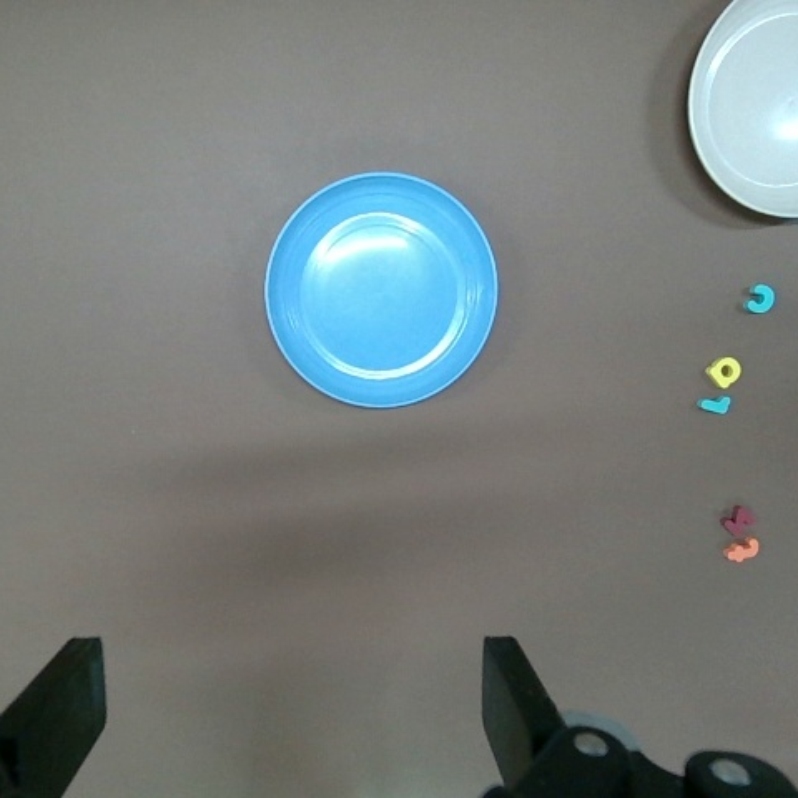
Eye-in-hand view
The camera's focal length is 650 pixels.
10cm wide hole, the blue plate pass or not -> no
